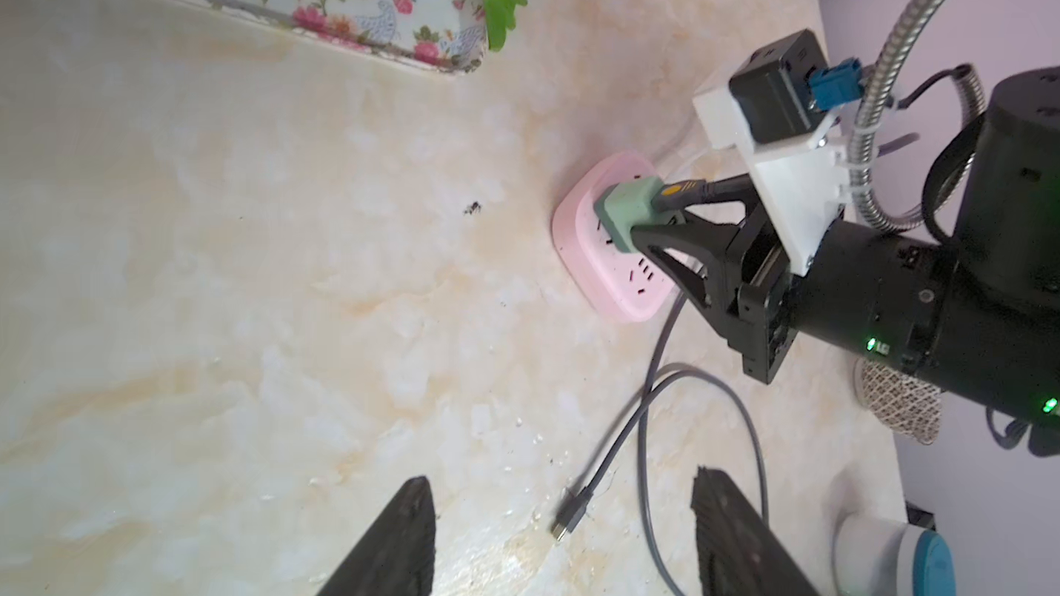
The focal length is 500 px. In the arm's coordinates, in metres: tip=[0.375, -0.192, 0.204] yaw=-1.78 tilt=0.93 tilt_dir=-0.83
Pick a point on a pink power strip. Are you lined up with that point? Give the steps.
Pink power strip: at (625, 289)
Spot straight below the gripper: (322, 419)
Gap right in the image ≈ 0.176 m
Gap up in the image ≈ 0.068 m
Image right, in the arm's axes = (cos(yaw), sin(yaw)) = (cos(-1.78), sin(-1.78)) = (-0.208, -0.978)
Image up, in the arm's axes = (-sin(yaw), cos(yaw)) = (0.978, -0.208)
Move = gap right × image right + gap up × image up = 0.176 × (-0.208, -0.978) + 0.068 × (0.978, -0.208) = (0.030, -0.186) m
Goal = tip + move = (0.375, -0.192) + (0.030, -0.186) = (0.405, -0.378) m
Length of the move = √(0.030² + (-0.186)²) = 0.188 m
Lined up (within 0.02 m)? 0.188 ≥ 0.02, so no
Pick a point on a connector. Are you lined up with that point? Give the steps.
Connector: at (576, 501)
Spot straight below the gripper: (322, 419)
Gap right in the image ≈ 0.156 m
Gap up in the image ≈ -0.057 m
Image right, in the arm's axes = (cos(yaw), sin(yaw)) = (cos(-1.78), sin(-1.78)) = (-0.208, -0.978)
Image up, in the arm's axes = (-sin(yaw), cos(yaw)) = (0.978, -0.208)
Move = gap right × image right + gap up × image up = 0.156 × (-0.208, -0.978) + (-0.057) × (0.978, -0.208) = (-0.088, -0.141) m
Goal = tip + move = (0.375, -0.192) + (-0.088, -0.141) = (0.287, -0.333) m
Length of the move = √((-0.088)² + (-0.141)²) = 0.166 m
Lined up (within 0.02 m)? 0.166 ≥ 0.02, so no
